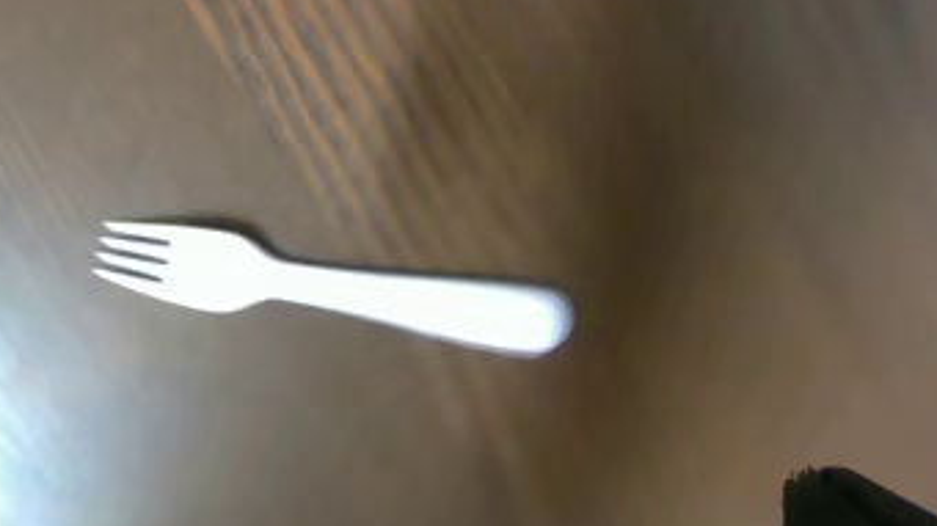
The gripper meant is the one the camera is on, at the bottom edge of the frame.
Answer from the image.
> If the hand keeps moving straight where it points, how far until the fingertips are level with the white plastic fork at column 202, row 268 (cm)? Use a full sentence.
Counting only the direction the gripper points, the white plastic fork at column 202, row 268 is ahead of the jaw tips by 18.7 centimeters.
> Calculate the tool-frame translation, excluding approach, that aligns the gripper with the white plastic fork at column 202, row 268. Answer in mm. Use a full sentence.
To line the gripper up with the white plastic fork at column 202, row 268 in its own frame, it should move 52 millimeters left and 79 millimeters down.
